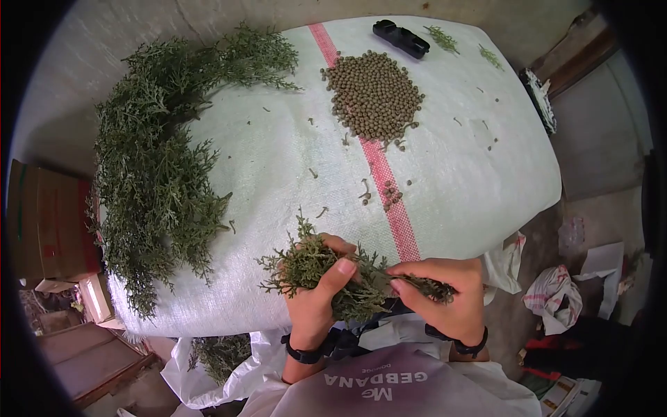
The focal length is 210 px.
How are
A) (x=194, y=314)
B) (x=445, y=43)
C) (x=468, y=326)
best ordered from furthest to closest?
(x=445, y=43)
(x=194, y=314)
(x=468, y=326)

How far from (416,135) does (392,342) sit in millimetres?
365

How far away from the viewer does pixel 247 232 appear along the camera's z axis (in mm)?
270

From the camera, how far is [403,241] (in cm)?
27.4

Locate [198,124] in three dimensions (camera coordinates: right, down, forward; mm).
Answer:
(-229, -135, 291)

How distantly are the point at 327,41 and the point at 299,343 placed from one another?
1.578 ft

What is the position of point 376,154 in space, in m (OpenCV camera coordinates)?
(0.062, -0.070, 0.291)

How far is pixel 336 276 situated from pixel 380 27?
428 mm

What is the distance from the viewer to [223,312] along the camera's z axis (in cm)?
25.4

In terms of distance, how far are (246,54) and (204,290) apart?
39.1 centimetres

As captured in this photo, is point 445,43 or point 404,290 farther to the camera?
point 445,43

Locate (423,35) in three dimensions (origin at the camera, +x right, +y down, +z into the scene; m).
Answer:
(0.193, -0.361, 0.321)

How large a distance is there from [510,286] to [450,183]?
468 mm

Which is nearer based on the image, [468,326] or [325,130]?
[468,326]

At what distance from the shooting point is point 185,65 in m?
0.225

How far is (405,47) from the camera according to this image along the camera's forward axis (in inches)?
11.91

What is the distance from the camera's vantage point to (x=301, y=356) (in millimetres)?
228

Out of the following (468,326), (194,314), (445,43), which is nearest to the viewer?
(468,326)

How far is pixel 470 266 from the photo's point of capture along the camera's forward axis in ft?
0.565

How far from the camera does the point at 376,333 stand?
345mm

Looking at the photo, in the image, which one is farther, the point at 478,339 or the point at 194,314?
the point at 194,314

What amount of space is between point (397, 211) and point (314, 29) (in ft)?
1.228

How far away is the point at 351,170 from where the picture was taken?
28.7 cm
